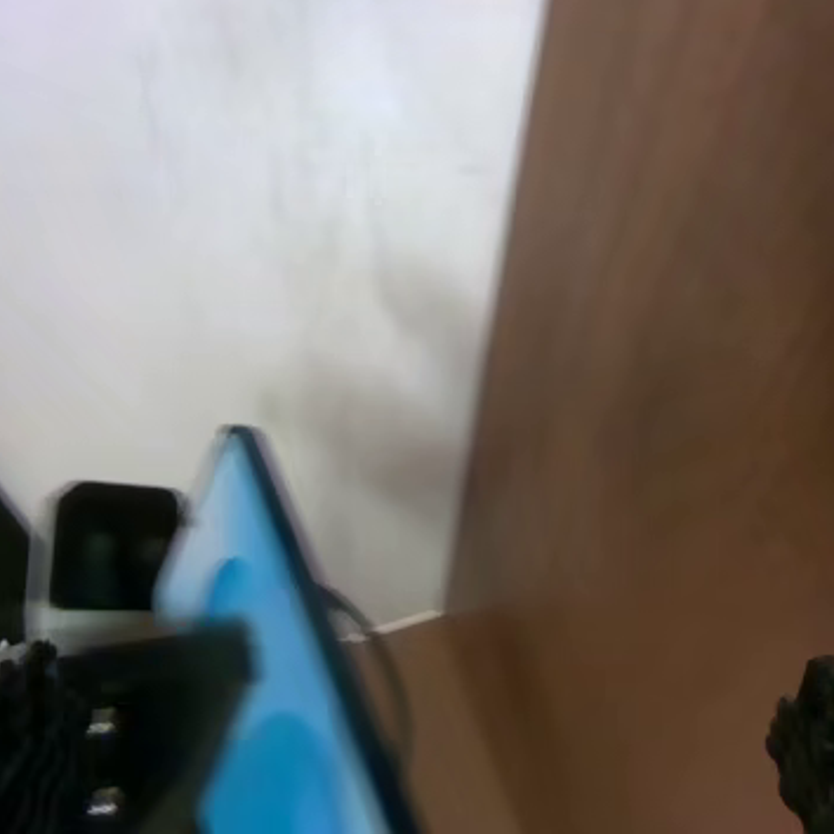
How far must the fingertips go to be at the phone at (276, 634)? ~3.7 in
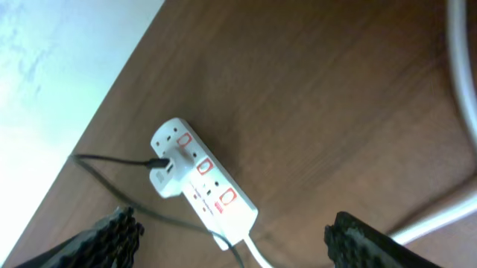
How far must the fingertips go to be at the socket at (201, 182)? ~10.1 in
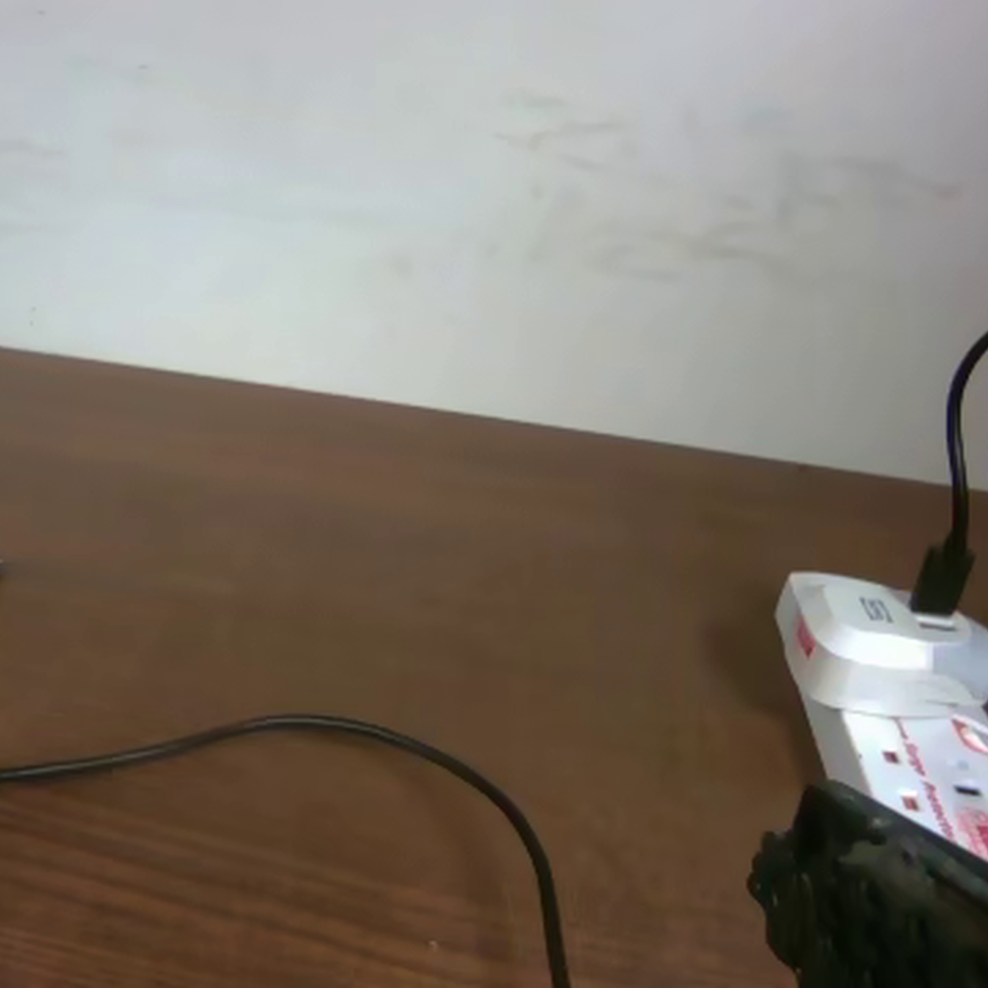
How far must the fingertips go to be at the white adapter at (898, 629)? ~12.5 in
